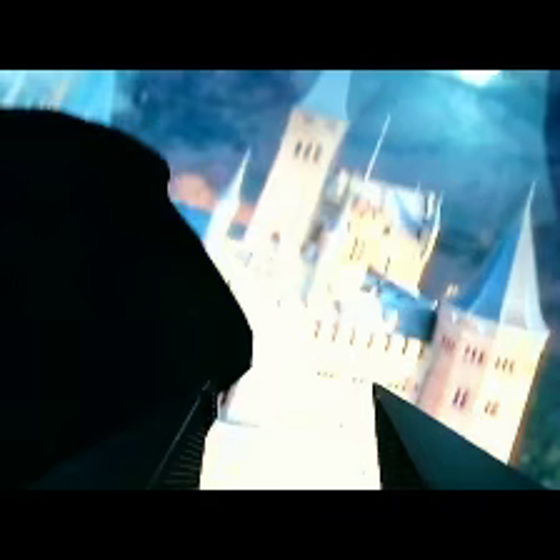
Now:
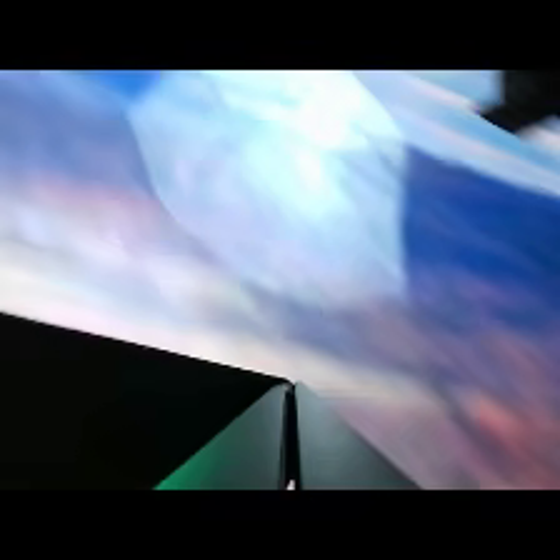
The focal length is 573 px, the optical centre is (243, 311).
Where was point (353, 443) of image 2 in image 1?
on the gripper
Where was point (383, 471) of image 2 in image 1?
on the gripper
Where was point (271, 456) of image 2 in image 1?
on the gripper
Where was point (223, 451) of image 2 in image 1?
on the gripper
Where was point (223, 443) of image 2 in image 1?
on the gripper
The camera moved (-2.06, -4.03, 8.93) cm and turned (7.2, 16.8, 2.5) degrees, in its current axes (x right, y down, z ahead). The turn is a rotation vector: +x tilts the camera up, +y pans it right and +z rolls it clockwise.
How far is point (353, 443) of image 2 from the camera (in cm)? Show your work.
In image 1: it moves with the camera, so can't triangulate
Estimated depth ≈ 12.3 cm
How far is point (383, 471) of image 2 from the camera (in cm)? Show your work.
In image 1: it moves with the camera, so can't triangulate
Estimated depth ≈ 11.0 cm
